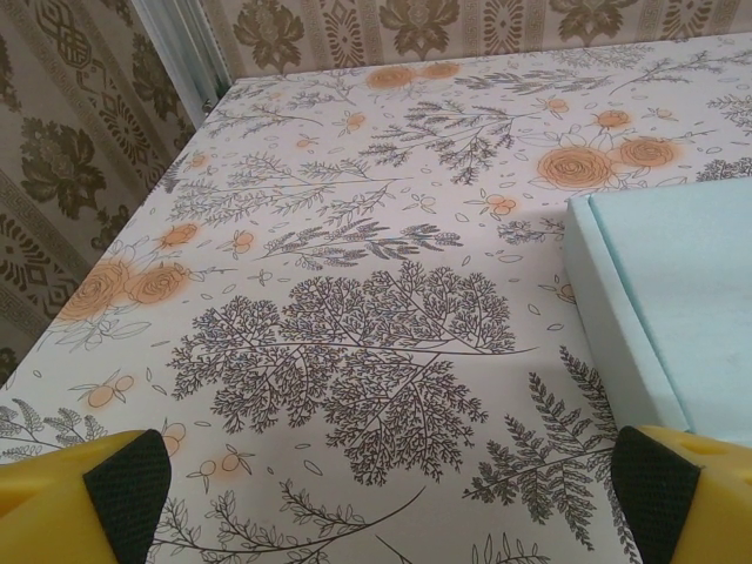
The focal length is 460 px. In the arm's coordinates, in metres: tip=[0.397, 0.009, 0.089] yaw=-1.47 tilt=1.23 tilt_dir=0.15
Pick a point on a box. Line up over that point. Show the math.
Box: at (670, 317)
Where the gripper would land: (421, 548)
Error right in the image ≈ 0.084 m
Error up in the image ≈ 0.049 m
Image right, in the arm's axes = (cos(yaw), sin(yaw)) = (cos(-1.47), sin(-1.47)) = (0.101, -0.995)
Image up, in the arm's axes = (-sin(yaw), cos(yaw)) = (0.995, 0.101)
Move = error right × image right + error up × image up = 0.084 × (0.101, -0.995) + 0.049 × (0.995, 0.101) = (0.057, -0.079) m
New position = tip + move = (0.397, 0.009) + (0.057, -0.079) = (0.454, -0.070) m
Distance to move = √(0.057² + (-0.079)²) = 0.097 m
Lined up before moving (within 0.02 m)? 0.097 ≥ 0.02, so no
